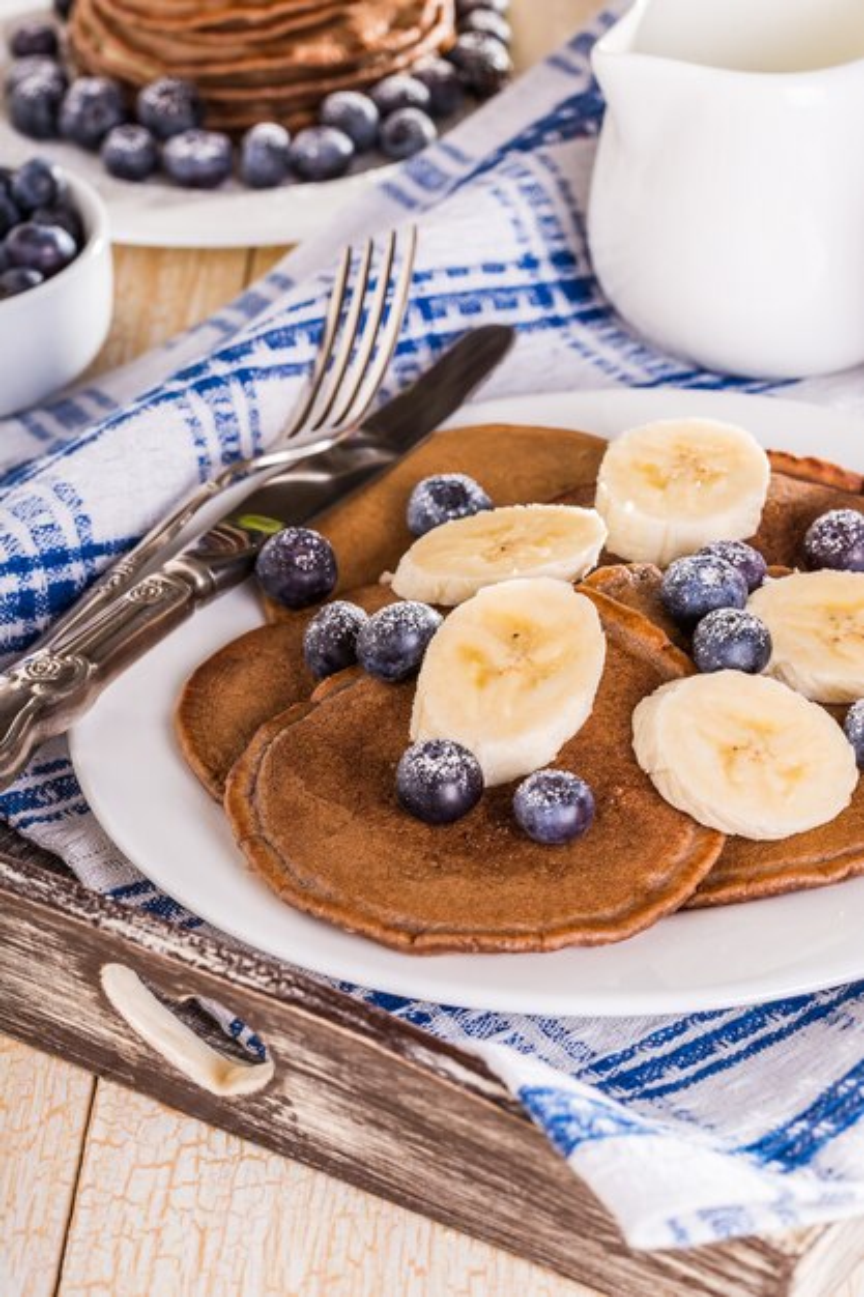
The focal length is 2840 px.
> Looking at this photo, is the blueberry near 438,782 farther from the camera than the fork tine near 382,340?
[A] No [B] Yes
[A]
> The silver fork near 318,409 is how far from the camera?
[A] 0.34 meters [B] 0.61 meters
[B]
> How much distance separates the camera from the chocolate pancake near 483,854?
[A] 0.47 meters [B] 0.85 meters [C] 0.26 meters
[A]
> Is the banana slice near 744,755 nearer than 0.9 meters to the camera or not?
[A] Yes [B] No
[A]
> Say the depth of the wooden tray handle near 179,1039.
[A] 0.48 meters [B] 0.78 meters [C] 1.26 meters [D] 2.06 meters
[A]
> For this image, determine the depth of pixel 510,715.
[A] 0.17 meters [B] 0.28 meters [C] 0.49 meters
[C]
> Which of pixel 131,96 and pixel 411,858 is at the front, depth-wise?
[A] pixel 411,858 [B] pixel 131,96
[A]
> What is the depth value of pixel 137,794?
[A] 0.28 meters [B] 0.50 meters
[B]
